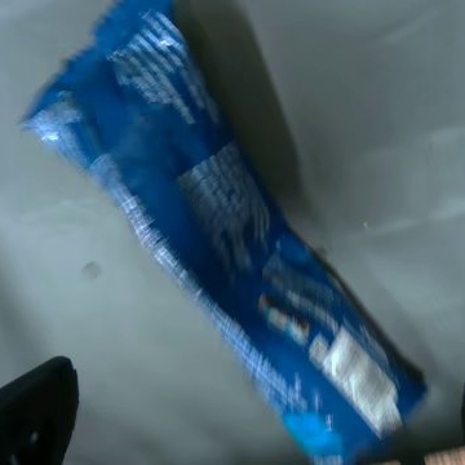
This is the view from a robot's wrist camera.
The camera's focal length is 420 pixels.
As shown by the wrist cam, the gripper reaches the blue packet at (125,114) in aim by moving up.
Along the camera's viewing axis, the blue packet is 12.2 cm out.
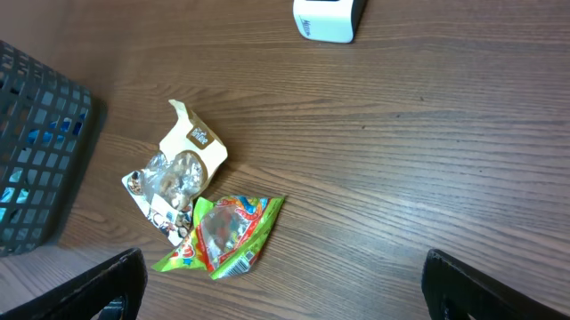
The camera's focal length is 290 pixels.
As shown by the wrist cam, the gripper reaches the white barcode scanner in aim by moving up.
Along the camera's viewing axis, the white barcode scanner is 39.7 cm out.
